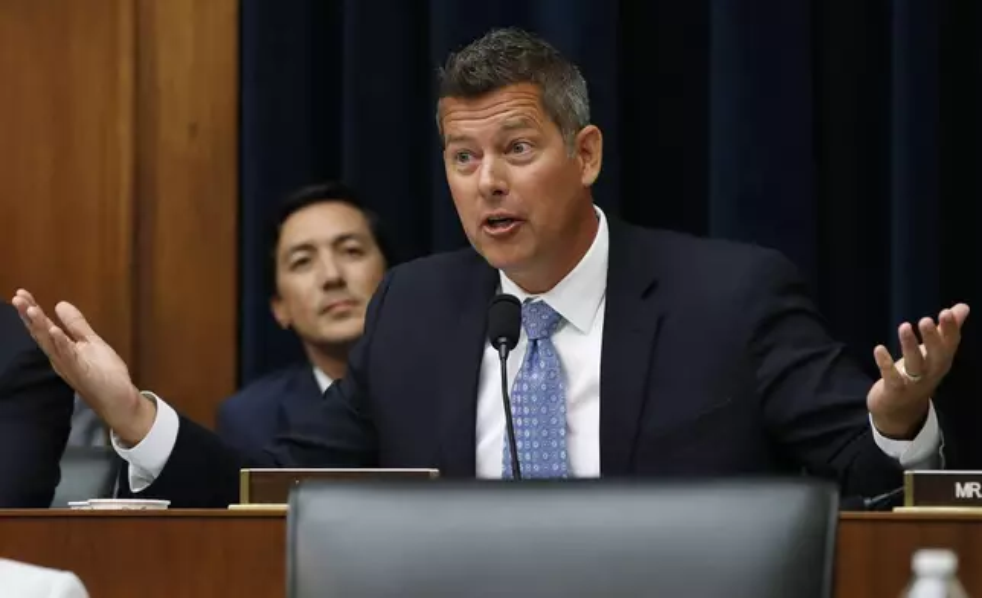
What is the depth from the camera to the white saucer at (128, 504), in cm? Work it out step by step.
Edges: (87, 504), (170, 504)
Actual span parallel to the image plane ≈ 9.0 cm
Span in pixels = 170 - 87 = 83 px
Focal length ≈ 3810 px
Distance = focal length · actual span / span in pixels = 3810 · 9.0 / 83 = 413.1 cm
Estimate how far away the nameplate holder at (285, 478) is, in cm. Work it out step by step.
Edges: (239, 477), (437, 477)
Actual span parallel to the image plane ≈ 22.1 cm
Span in pixels = 437 - 239 = 198 px
Distance = focal length · actual span / span in pixels = 3810 · 22.1 / 198 = 425.3 cm
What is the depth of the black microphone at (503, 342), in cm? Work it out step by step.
Edges: (512, 295), (511, 475)
Actual span parallel to the image plane ≈ 20.9 cm
Span in pixels = √((512 - 511)² + (475 - 295)²) = 180 px
Distance = focal length · actual span / span in pixels = 3810 · 20.9 / 180 = 442.4 cm
